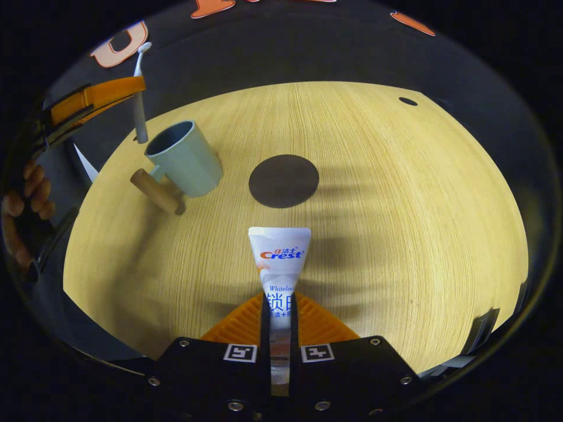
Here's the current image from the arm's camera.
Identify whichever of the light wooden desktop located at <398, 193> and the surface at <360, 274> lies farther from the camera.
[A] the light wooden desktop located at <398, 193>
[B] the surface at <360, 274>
[A]
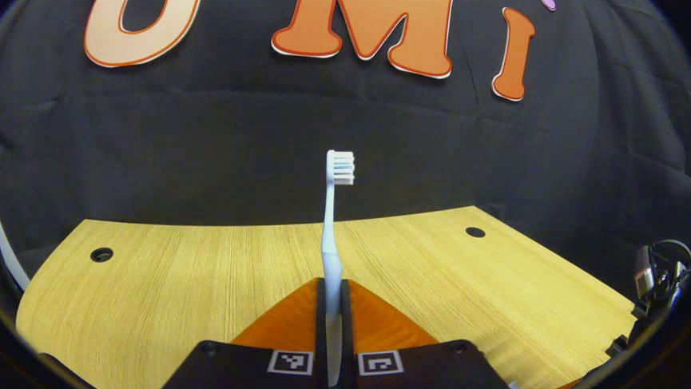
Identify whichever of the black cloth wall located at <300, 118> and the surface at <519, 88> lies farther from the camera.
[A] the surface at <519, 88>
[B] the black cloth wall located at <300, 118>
[A]
